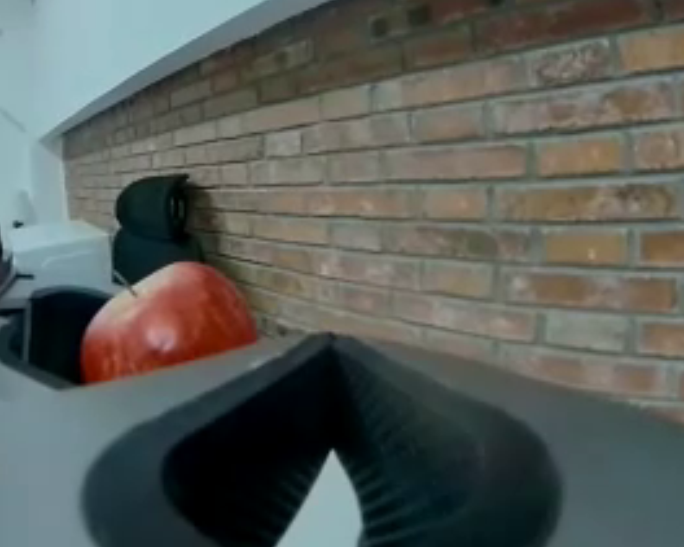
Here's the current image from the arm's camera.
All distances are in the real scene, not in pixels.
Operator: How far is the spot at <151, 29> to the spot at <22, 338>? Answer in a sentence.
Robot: The distance is about 84.1 centimetres.
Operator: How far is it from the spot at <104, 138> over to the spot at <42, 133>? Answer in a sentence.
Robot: They're about 63.2 centimetres apart.
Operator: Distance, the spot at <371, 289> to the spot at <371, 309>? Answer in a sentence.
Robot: It's about 3.8 centimetres.
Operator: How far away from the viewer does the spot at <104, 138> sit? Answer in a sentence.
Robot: I'd estimate 139.1 centimetres.
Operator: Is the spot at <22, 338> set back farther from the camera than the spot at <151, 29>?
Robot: no
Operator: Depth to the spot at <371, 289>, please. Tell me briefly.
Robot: Somewhere near 68.2 centimetres.
